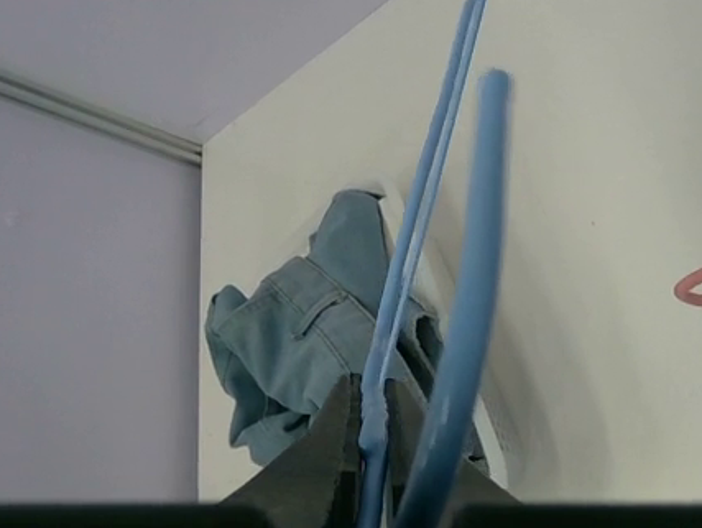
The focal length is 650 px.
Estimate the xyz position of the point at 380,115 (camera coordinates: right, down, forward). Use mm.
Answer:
(37, -180, 805)

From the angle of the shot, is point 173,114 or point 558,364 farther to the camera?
point 173,114

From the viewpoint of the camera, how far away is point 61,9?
0.826 metres

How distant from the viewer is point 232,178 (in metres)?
1.033

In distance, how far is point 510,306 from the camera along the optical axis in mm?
606

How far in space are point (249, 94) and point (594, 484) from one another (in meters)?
0.754

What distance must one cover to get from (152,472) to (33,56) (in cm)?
59.3

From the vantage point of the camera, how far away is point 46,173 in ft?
3.113

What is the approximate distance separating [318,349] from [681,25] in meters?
0.412

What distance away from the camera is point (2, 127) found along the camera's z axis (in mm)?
923

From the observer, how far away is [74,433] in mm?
858

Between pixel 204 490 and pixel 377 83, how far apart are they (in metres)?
0.785

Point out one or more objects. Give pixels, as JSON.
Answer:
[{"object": "hook", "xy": [484, 239]}]

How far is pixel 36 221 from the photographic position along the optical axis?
0.916m

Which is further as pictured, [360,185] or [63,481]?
[63,481]

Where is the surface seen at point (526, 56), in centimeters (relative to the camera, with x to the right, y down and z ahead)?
(17.9, -20.9, 65.9)

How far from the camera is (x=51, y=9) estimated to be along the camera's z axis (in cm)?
82.5

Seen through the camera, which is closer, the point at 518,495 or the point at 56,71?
the point at 518,495
